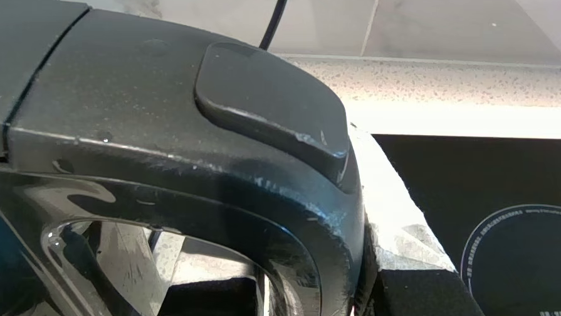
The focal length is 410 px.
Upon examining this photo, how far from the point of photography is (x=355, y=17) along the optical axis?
1.246 ft

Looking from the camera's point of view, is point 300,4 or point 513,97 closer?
point 300,4

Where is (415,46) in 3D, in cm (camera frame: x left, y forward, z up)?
(-13.3, 40.9, 11.0)

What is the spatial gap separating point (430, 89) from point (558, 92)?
0.485ft

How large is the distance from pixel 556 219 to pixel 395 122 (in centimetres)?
16.1

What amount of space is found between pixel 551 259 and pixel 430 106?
0.180 meters

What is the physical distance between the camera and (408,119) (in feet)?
1.393

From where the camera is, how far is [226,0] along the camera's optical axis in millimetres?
355

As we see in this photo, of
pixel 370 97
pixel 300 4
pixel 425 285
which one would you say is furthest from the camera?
pixel 370 97

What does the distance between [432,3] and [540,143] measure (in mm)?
179

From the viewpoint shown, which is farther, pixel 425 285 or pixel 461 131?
pixel 461 131

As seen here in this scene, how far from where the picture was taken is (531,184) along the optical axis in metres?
0.379

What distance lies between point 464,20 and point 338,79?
0.424ft

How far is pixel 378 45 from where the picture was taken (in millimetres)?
403

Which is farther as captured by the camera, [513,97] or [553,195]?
[513,97]

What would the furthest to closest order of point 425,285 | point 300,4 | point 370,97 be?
point 370,97 > point 300,4 > point 425,285

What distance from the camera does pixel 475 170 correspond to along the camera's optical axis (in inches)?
15.06

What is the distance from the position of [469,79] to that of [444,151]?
9.5cm

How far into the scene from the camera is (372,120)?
419 mm

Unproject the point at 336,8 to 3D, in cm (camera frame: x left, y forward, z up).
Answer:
(-5.0, 37.2, 13.5)

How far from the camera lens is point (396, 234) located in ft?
0.295

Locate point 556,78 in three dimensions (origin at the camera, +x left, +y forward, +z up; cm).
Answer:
(-29.6, 44.6, 8.5)

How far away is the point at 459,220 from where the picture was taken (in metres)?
0.343
